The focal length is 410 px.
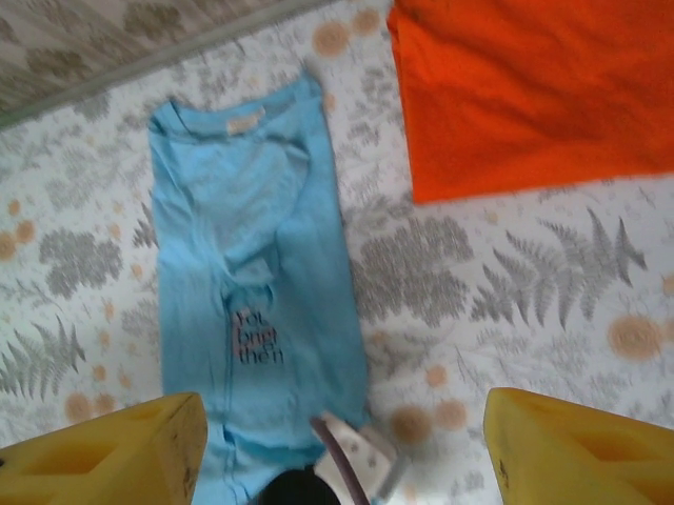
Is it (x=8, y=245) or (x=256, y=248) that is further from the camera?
(x=8, y=245)

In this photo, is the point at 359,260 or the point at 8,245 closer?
the point at 359,260

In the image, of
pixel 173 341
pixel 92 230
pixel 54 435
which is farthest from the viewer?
pixel 92 230

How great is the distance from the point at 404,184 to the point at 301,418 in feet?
0.841

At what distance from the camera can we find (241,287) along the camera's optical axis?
1.428 feet

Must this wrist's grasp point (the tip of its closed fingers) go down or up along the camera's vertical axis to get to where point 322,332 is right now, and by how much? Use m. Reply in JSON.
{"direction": "down", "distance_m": 0.046}

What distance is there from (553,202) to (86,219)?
52.8 centimetres

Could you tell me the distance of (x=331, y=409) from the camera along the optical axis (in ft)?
1.327

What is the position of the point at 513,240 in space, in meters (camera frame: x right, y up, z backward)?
(0.162, 0.011, -0.383)

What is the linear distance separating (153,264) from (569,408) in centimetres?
48.2

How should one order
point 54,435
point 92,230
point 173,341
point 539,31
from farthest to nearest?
point 92,230
point 173,341
point 539,31
point 54,435

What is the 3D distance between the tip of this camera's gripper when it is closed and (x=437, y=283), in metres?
0.321

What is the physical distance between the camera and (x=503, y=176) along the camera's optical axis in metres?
0.366

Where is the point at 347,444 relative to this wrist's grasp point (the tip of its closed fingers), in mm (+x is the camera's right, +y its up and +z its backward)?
(4, -116, -228)

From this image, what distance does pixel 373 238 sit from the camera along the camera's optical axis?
417 millimetres

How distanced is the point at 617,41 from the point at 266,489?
0.436 metres

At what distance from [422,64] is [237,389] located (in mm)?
376

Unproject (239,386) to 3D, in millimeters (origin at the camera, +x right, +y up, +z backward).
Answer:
(-106, -142, -434)

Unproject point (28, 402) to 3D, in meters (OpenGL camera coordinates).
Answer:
(-0.401, -0.194, -0.524)

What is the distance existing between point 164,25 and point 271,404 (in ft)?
1.448

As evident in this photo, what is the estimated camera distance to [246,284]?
16.47 inches

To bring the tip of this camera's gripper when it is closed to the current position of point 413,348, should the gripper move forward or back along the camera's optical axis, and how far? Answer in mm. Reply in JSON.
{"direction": "forward", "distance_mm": 311}

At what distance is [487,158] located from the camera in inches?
14.54

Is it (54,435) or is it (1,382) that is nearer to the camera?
(54,435)

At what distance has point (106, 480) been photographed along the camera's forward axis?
58mm

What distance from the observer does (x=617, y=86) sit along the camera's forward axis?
13.76 inches

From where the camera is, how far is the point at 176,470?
0.078 m
